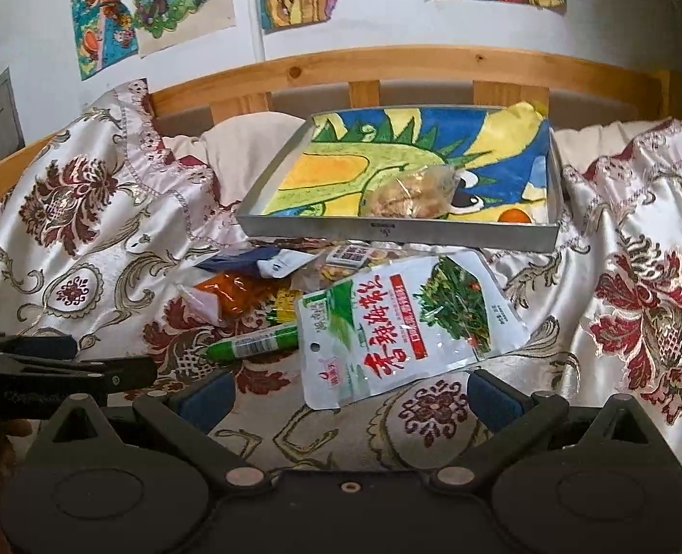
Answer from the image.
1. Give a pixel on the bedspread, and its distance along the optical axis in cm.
[636, 253], 22.8 cm
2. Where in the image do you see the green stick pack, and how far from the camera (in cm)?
[251, 344], 26.5 cm
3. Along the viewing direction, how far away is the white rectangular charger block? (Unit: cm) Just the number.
not found
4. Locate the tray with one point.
[395, 234]
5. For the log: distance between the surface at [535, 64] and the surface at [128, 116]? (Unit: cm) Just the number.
65.0
